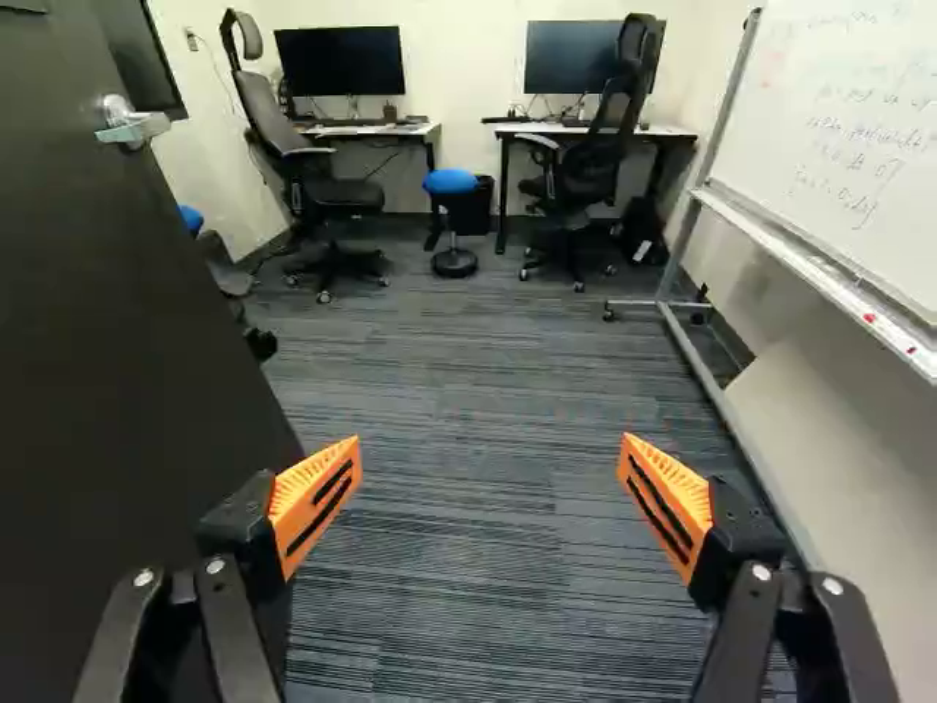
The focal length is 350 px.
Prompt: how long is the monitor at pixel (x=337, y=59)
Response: approximately 0.80 m

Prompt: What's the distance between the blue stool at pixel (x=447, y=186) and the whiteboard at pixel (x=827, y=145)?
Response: approximately 1.59 m

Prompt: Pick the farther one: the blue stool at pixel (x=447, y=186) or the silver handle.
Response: the blue stool

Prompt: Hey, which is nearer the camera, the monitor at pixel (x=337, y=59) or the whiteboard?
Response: the whiteboard

